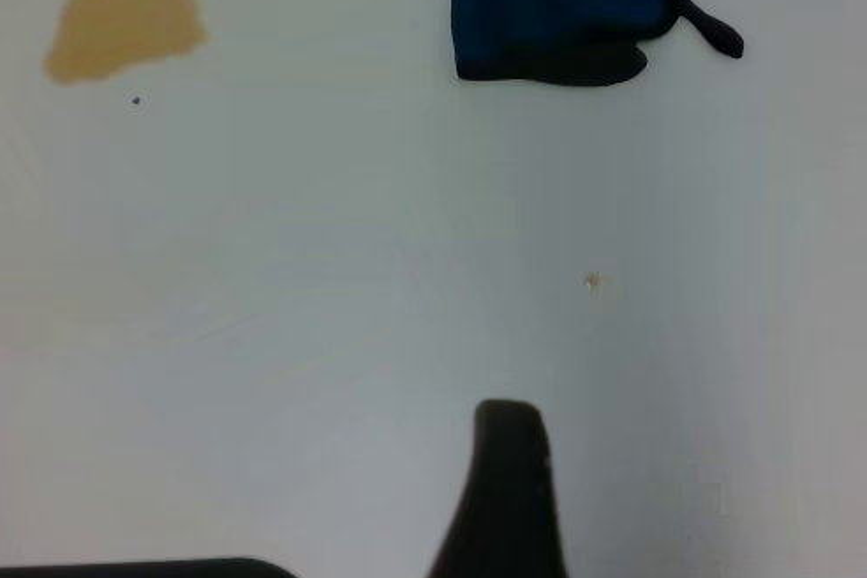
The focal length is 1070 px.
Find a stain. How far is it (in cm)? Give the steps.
Location: (131, 14)
Endpoints: (64, 11), (206, 40)
Size in the image = sqrt((206 - 64)**2 + (40 - 11)**2) = 145 px
Real size ~ 8.6 cm
Distance = focal length * real size / size in the image = 1070 * 8.6 / 145 = 63.5 cm
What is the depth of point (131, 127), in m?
0.587
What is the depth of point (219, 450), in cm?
52.3
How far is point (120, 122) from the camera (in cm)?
58.9
